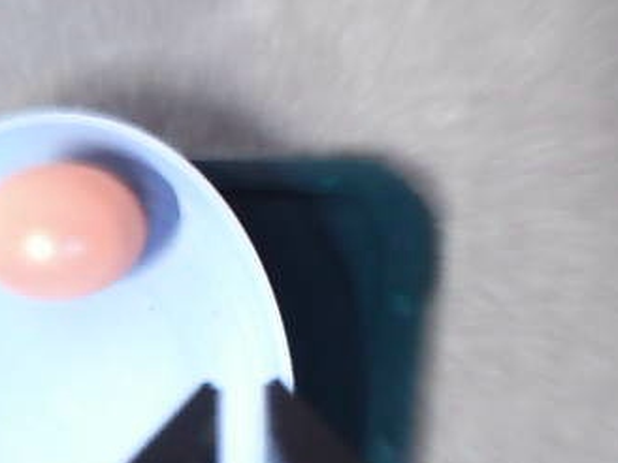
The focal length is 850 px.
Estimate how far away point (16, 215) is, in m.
0.25
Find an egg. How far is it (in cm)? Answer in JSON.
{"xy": [61, 228], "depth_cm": 24.4}
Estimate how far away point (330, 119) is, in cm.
25.9
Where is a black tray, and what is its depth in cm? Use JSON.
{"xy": [341, 232], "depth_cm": 24.8}
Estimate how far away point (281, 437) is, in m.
0.10
